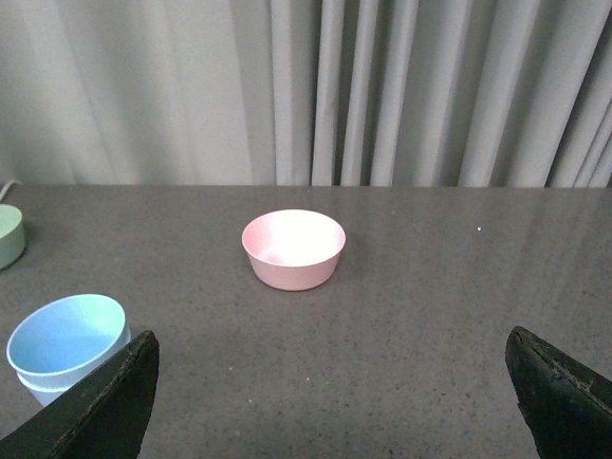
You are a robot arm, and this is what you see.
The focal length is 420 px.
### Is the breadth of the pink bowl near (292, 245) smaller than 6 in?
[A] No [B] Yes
B

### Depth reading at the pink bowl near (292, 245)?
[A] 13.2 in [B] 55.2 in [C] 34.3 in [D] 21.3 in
D

